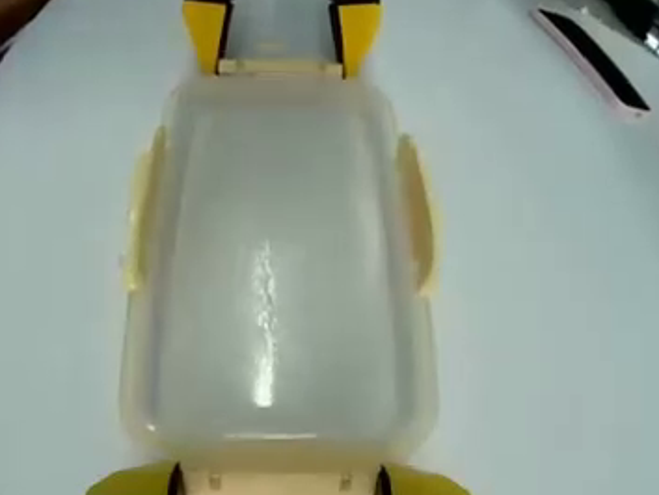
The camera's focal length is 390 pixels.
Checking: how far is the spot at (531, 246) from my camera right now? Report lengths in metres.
0.181
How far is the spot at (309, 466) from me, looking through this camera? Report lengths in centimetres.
11.1
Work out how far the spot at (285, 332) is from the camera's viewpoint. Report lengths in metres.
0.139
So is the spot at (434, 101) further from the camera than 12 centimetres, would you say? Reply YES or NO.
YES
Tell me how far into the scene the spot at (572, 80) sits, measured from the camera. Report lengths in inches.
11.0
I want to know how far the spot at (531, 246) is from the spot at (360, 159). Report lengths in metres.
0.096
